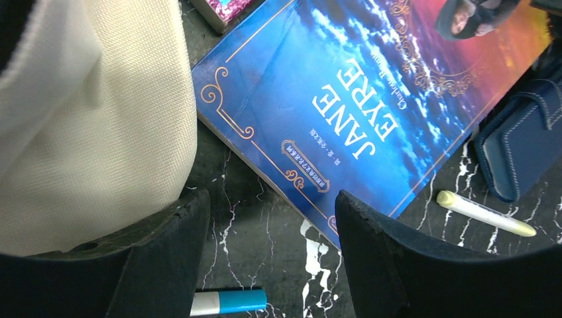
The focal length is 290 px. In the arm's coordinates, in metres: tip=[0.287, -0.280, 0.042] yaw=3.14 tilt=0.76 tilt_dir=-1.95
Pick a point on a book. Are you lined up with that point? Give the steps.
Book: pixel (371, 112)
Spot straight below the gripper: (256, 183)
Offset right in the image ≈ 0.059 m
Offset up in the image ≈ 0.042 m
Image right, in the arm's axes = (cos(yaw), sin(yaw)) = (cos(3.14), sin(3.14)) = (-1.000, 0.002)
Image up, in the arm's axes = (-sin(yaw), cos(yaw)) = (-0.002, -1.000)
Move = offset right · image right + offset up · image up = 0.059 · (-1.000, 0.002) + 0.042 · (-0.002, -1.000) = (-0.059, -0.042) m
Goal = tip + move = (0.287, -0.280) + (-0.059, -0.042) = (0.228, -0.322) m
Length of the move = √((-0.059)² + (-0.042)²) = 0.072 m
Lined up (within 0.02 m)? 0.072 ≥ 0.02, so no
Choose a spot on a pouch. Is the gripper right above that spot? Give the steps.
Pouch: pixel (523, 146)
Spot straight below the gripper: (256, 183)
Offset right in the image ≈ 0.202 m
Offset up in the image ≈ 0.018 m
Image right, in the arm's axes = (cos(yaw), sin(yaw)) = (cos(3.14), sin(3.14)) = (-1.000, 0.002)
Image up, in the arm's axes = (-sin(yaw), cos(yaw)) = (-0.002, -1.000)
Move = offset right · image right + offset up · image up = 0.202 · (-1.000, 0.002) + 0.018 · (-0.002, -1.000) = (-0.202, -0.018) m
Goal = tip + move = (0.287, -0.280) + (-0.202, -0.018) = (0.085, -0.298) m
Length of the move = √((-0.202)² + (-0.018)²) = 0.203 m
Lined up (within 0.02 m)? 0.203 ≥ 0.02, so no
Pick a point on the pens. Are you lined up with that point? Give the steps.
Pens: pixel (487, 213)
Spot straight below the gripper: (256, 183)
Offset right in the image ≈ 0.195 m
Offset up in the image ≈ -0.041 m
Image right, in the arm's axes = (cos(yaw), sin(yaw)) = (cos(3.14), sin(3.14)) = (-1.000, 0.002)
Image up, in the arm's axes = (-sin(yaw), cos(yaw)) = (-0.002, -1.000)
Move = offset right · image right + offset up · image up = 0.195 · (-1.000, 0.002) + (-0.041) · (-0.002, -1.000) = (-0.195, 0.041) m
Goal = tip + move = (0.287, -0.280) + (-0.195, 0.041) = (0.092, -0.239) m
Length of the move = √((-0.195)² + 0.041²) = 0.199 m
Lined up (within 0.02 m)? 0.199 ≥ 0.02, so no
